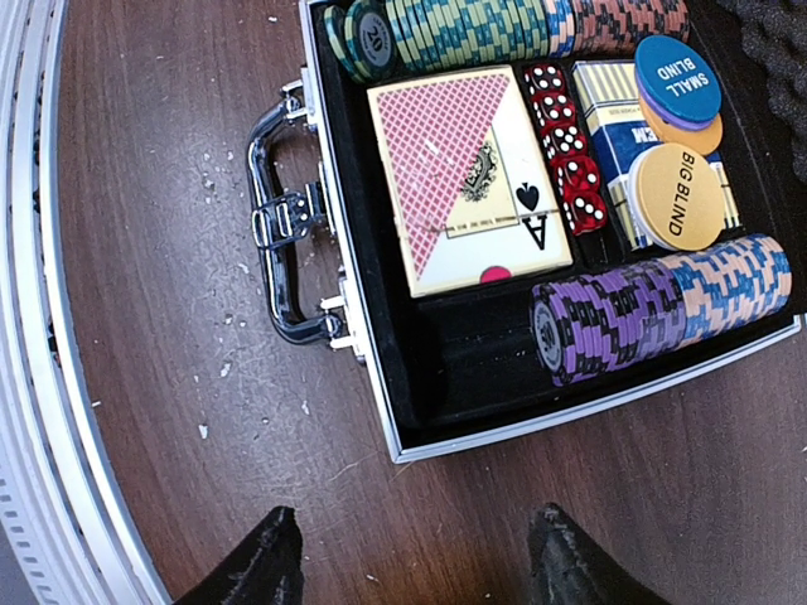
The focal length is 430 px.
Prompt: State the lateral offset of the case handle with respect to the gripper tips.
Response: left 5.3 cm

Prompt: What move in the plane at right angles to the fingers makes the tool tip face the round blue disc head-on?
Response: right 12.2 cm, up 11.8 cm

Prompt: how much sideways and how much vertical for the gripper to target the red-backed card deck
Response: right 2.3 cm, up 5.5 cm

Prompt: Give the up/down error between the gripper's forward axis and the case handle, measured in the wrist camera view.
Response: up 5.1 cm

